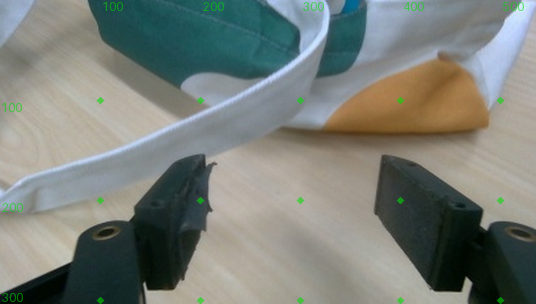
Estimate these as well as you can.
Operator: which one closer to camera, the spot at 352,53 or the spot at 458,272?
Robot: The closer one is the spot at 458,272.
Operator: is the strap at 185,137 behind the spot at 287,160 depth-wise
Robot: No
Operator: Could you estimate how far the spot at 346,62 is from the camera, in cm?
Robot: It's about 14.6 centimeters away.
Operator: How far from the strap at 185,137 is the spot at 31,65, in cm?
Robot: Approximately 21.7 centimeters.
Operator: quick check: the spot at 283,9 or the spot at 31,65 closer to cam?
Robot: Closer: the spot at 283,9
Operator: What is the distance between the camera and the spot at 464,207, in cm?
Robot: Looks like 6.7 centimeters.
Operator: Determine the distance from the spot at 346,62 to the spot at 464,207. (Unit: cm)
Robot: My estimate is 9.9 centimeters.
